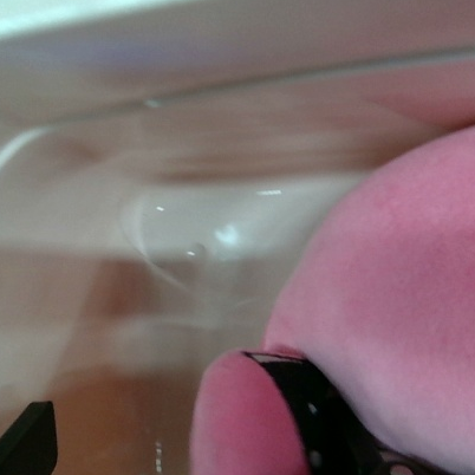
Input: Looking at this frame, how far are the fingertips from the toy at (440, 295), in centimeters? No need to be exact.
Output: About 9 cm.
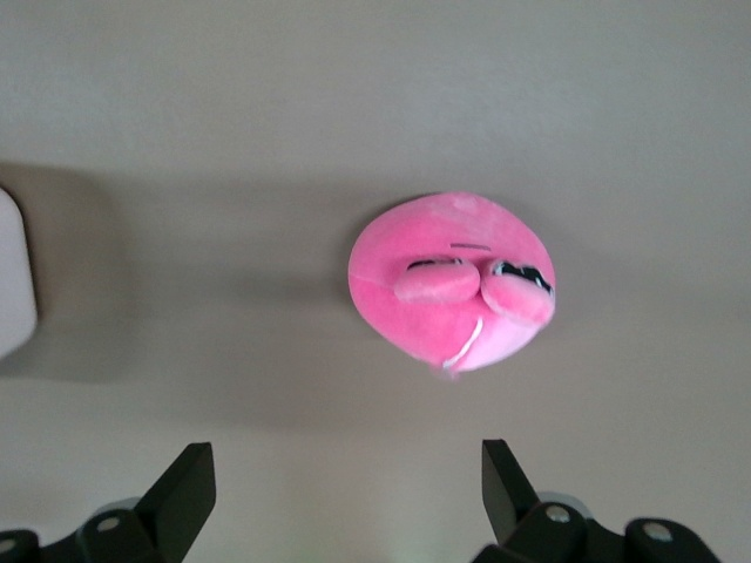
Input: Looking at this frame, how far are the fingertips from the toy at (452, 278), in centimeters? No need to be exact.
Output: About 18 cm.
